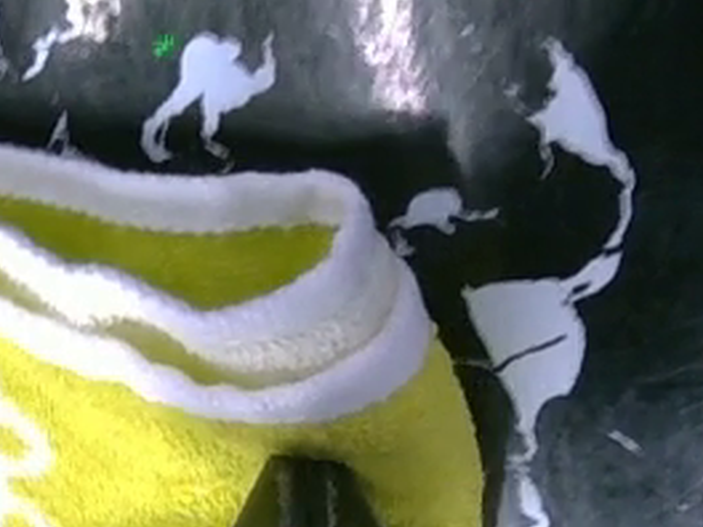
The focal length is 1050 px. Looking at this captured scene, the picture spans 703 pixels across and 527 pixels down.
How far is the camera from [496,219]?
120mm

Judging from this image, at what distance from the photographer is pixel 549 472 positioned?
5.36 inches

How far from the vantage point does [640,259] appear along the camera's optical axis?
11.6 centimetres

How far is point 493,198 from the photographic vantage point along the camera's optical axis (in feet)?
0.388

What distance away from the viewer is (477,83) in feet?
0.367

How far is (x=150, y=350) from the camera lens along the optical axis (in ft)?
0.432

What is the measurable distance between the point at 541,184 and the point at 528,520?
0.169 ft

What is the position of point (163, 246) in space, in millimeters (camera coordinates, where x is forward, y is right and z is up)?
(128, -23, 2)

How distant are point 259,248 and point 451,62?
0.031 m

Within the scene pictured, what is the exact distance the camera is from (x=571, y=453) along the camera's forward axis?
133mm

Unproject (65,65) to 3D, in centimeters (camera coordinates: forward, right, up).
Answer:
(12.9, -3.5, 2.4)

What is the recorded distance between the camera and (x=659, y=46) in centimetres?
10.3

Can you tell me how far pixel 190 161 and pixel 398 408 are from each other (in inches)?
1.57

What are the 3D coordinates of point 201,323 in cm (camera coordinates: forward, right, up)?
(12.4, -1.8, -0.7)

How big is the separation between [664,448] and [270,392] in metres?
0.049

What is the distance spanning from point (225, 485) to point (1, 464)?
1.64 inches

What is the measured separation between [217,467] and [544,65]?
0.069 metres

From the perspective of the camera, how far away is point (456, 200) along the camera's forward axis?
12.0 centimetres
